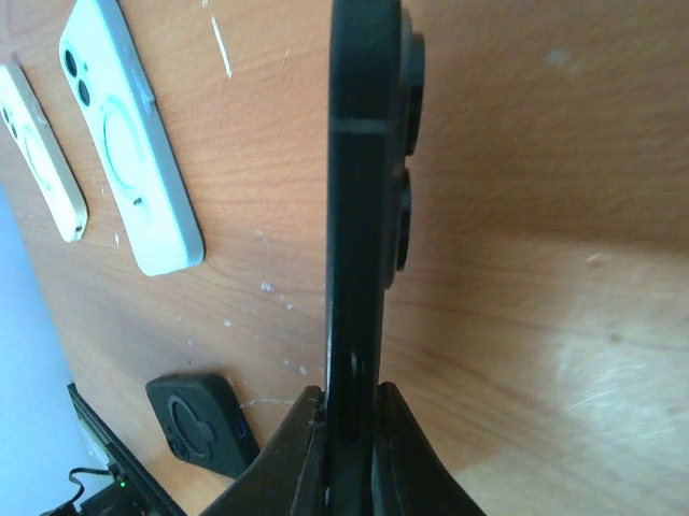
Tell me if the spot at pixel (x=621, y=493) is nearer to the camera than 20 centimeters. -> yes
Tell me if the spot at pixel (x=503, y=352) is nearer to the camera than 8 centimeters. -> no
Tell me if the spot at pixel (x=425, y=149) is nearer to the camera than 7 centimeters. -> no
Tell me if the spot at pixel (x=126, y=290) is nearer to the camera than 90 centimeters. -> yes
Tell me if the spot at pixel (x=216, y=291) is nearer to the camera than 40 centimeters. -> yes
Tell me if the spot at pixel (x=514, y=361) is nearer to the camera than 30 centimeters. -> yes
